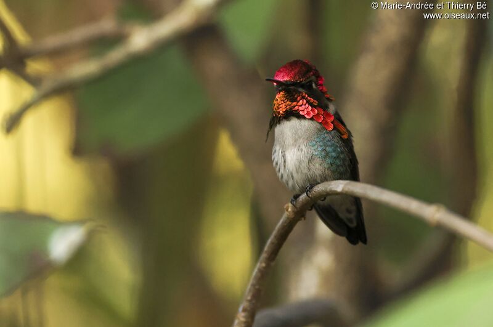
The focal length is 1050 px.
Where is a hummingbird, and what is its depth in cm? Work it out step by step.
Position in the image: (313, 146)
Opposite edges: (286, 63), (350, 242)
Apparent span = sqrt((350 - 286)**2 + (242 - 63)**2) = 190 px
Real span ~ 4.9 cm
Distance from the camera = focal length * real span / apparent span = 1050 * 4.9 / 190 = 27.1 cm
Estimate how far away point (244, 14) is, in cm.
40.2
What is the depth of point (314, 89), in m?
0.253
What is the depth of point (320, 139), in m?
0.269
